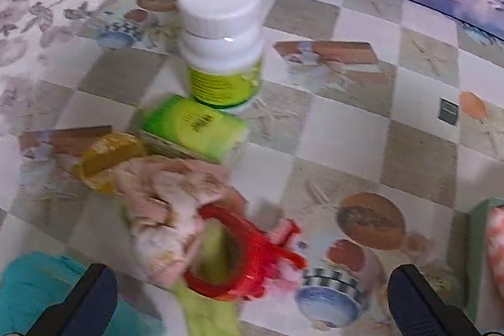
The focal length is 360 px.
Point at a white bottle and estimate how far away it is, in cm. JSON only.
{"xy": [220, 40], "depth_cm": 20.6}
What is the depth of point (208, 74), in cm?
22.9
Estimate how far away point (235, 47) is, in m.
0.213
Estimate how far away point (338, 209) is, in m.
0.247
